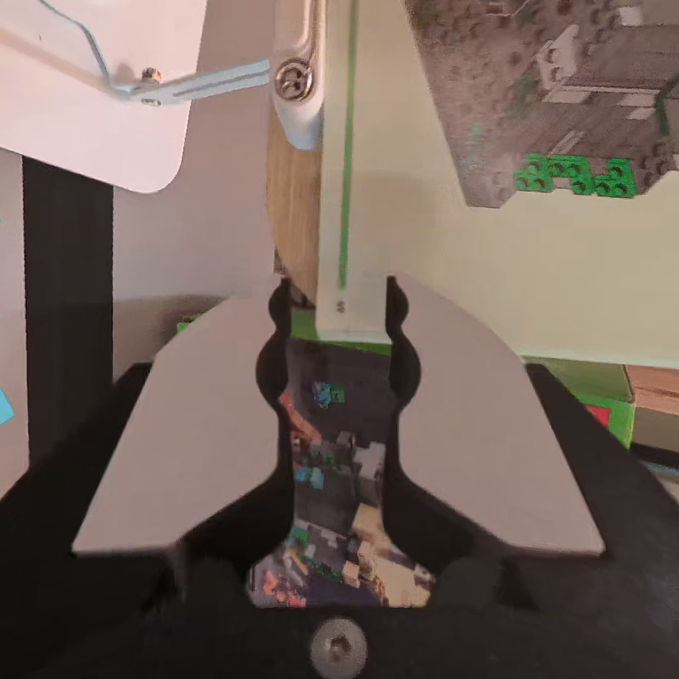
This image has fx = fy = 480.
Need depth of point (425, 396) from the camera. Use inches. ~3.4 inches.
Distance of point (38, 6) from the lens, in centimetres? ~21.7 centimetres.
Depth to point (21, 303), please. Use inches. ~9.5 inches.
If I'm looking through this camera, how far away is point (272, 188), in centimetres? ~15.8 centimetres.
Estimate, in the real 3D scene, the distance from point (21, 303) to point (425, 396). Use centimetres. ~23.5 centimetres.
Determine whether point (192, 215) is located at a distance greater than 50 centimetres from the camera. No.
